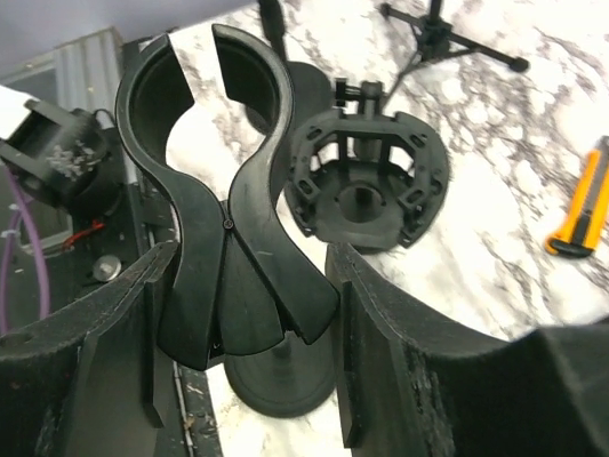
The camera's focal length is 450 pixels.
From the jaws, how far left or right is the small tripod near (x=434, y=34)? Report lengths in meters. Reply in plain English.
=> The side offset from the fingertips to the small tripod near (x=434, y=34) works out to 0.183 m to the right.
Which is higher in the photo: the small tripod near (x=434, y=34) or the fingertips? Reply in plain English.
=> In the photo, the small tripod near (x=434, y=34) appears higher than the fingertips.
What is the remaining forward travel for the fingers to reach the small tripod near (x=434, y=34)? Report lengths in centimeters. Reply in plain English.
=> Along the gripper's pointing direction, the small tripod near (x=434, y=34) lies ahead of the fingertips by 36.0 cm.
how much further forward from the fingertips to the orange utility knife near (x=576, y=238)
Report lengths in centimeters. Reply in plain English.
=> Depth-wise, along the approach, the orange utility knife near (x=576, y=238) lies in front of the fingers by 14.7 cm.
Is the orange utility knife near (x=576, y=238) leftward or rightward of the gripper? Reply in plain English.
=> For alignment with the orange utility knife near (x=576, y=238), the direction of travel is right.
